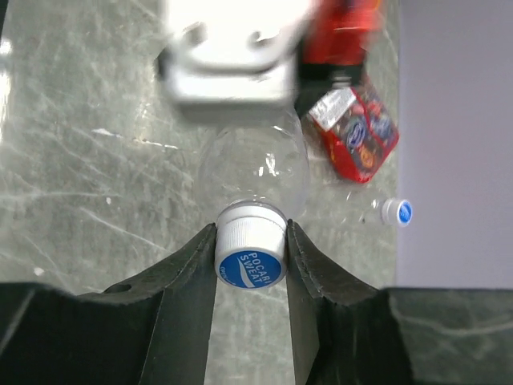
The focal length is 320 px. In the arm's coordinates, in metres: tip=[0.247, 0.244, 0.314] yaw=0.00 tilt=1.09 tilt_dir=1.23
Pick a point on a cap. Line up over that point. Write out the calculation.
Cap: at (250, 246)
Going straight down, the gripper lands at: (251, 229)
Offset right in the image ~ -0.015 m
Offset up in the image ~ -0.006 m
Image right, in the arm's axes = (cos(yaw), sin(yaw)) = (cos(0.00), sin(0.00)) = (1.000, 0.000)
Image up, in the arm's axes = (-sin(yaw), cos(yaw)) = (0.000, 1.000)
Move = offset right * image right + offset up * image up = -0.015 * (1.000, 0.000) + (-0.006) * (0.000, 1.000) = (-0.015, -0.006) m
Target = tip + move = (0.247, 0.244) + (-0.015, -0.006) = (0.232, 0.238) m
Distance to move = sqrt((-0.015)**2 + (-0.006)**2) = 0.016 m
Already lined up (within 0.02 m)? 0.016 < 0.02, so yes
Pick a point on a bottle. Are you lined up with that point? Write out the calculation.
Bottle: at (252, 184)
Going straight down, the gripper lands at: (251, 229)
Offset right in the image ~ 0.000 m
Offset up in the image ~ 0.022 m
Image right, in the arm's axes = (cos(yaw), sin(yaw)) = (cos(0.00), sin(0.00)) = (1.000, 0.000)
Image up, in the arm's axes = (-sin(yaw), cos(yaw)) = (0.000, 1.000)
Move = offset right * image right + offset up * image up = 0.000 * (1.000, 0.000) + 0.022 * (0.000, 1.000) = (0.000, 0.022) m
Target = tip + move = (0.247, 0.244) + (0.000, 0.022) = (0.247, 0.266) m
Distance to move = sqrt(0.000**2 + 0.022**2) = 0.022 m
Lined up (within 0.02 m)? 0.022 >= 0.02, so no
